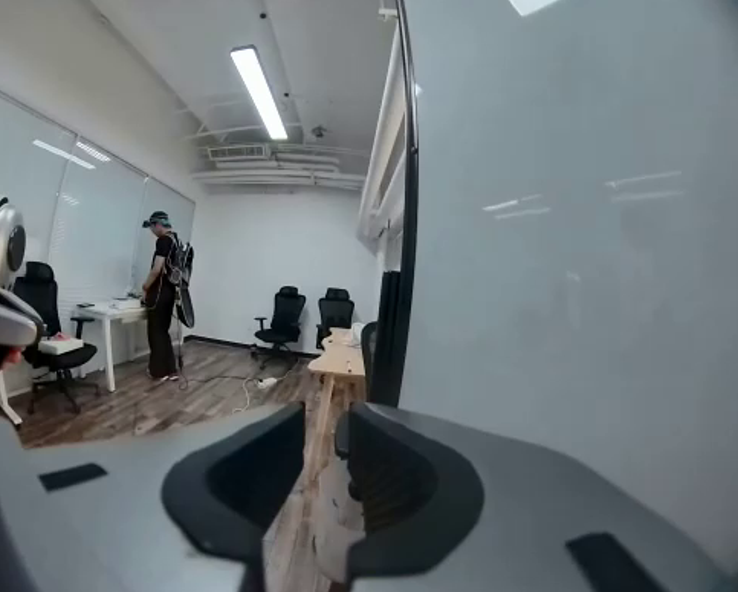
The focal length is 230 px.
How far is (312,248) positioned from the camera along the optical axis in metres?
3.35

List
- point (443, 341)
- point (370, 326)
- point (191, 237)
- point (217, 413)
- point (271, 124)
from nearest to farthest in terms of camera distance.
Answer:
point (443, 341) < point (370, 326) < point (217, 413) < point (271, 124) < point (191, 237)

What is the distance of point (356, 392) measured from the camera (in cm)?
254.5

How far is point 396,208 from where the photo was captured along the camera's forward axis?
7.194 ft

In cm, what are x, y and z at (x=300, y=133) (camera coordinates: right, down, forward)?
(-86.6, -223.6, 267.8)

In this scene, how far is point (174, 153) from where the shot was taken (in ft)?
7.20

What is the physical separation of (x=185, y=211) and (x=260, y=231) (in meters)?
1.25

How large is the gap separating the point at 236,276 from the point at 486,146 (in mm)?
3755

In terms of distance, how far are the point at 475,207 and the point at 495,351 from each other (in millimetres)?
83

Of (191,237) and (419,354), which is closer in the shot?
(419,354)

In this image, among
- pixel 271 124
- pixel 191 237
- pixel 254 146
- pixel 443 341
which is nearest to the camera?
pixel 443 341

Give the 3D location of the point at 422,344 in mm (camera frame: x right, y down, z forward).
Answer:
(42, 38, 181)

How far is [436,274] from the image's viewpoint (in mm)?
172

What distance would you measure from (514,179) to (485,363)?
9.6cm

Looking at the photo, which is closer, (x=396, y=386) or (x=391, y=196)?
(x=396, y=386)

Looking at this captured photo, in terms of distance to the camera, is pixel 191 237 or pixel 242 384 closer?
pixel 242 384

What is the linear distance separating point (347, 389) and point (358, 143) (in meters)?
3.24

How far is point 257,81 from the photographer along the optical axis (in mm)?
1337

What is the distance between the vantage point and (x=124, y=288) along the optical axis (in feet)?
5.87

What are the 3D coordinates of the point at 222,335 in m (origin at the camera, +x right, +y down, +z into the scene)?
(-2.333, 0.657, 3.208)

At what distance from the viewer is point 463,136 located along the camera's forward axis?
0.458 ft

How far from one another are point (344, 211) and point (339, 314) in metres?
1.56

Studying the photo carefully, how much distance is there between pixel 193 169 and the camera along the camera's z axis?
2.66 metres
